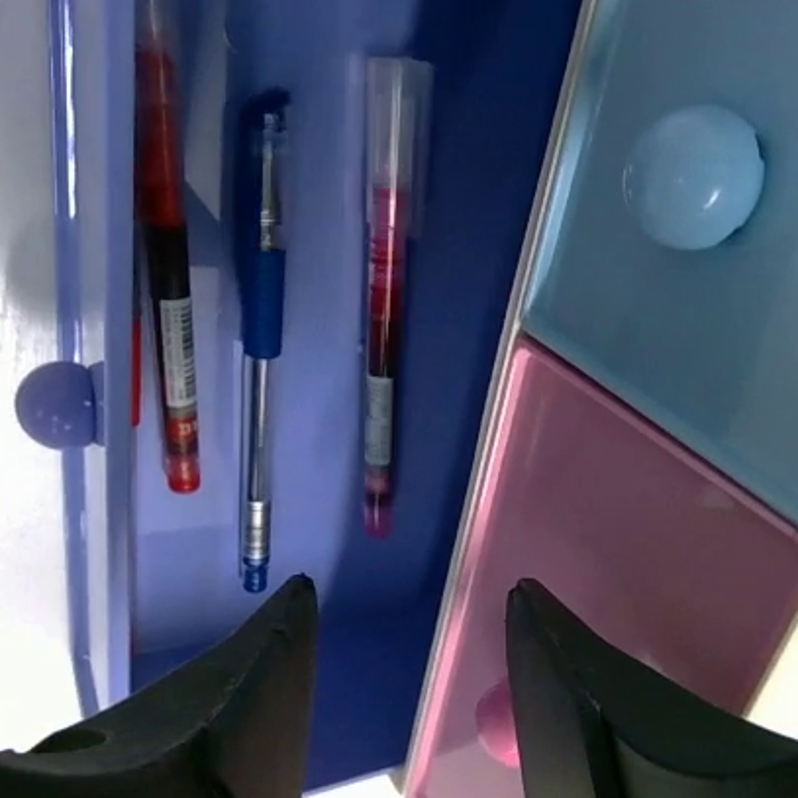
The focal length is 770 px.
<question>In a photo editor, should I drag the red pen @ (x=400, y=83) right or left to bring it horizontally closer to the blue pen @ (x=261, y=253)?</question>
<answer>left</answer>
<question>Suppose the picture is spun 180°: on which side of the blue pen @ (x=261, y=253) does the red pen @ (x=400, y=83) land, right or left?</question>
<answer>left</answer>
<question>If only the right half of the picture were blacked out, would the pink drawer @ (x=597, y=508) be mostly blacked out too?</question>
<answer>yes</answer>
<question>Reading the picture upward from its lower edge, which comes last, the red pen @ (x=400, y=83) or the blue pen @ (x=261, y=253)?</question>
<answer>the red pen</answer>
